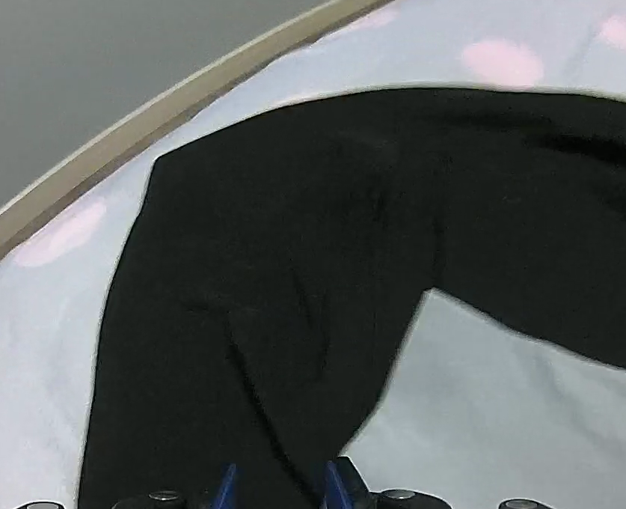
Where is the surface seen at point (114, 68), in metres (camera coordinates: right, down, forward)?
(-0.394, -0.388, 1.065)

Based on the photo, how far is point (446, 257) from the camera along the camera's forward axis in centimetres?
25.6

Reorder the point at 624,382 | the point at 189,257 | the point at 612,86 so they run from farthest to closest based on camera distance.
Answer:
the point at 612,86 > the point at 189,257 > the point at 624,382

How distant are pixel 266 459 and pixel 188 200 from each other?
0.537 ft

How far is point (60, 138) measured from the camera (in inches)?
41.23

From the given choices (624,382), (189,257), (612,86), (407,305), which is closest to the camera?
(624,382)

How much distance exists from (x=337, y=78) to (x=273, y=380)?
26.1 cm

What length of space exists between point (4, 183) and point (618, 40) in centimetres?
103.9

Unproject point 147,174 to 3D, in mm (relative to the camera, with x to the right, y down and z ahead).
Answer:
(-105, -53, 354)

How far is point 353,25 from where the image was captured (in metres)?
0.48

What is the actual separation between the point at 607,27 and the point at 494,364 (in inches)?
17.32

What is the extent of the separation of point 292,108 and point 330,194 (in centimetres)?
9.6

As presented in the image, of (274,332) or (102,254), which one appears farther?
(102,254)

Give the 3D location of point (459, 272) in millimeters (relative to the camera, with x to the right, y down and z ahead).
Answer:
(65, 7, 248)

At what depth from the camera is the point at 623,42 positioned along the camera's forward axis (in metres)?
0.45

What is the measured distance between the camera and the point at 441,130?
326 millimetres

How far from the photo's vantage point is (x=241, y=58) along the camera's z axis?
1.30 m

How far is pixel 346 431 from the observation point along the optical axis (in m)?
0.21

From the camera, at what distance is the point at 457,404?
0.20m

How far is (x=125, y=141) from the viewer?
46.72 inches

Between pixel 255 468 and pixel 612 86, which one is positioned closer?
pixel 255 468

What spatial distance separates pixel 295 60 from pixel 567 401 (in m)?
0.34

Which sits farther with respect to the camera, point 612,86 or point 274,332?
point 612,86
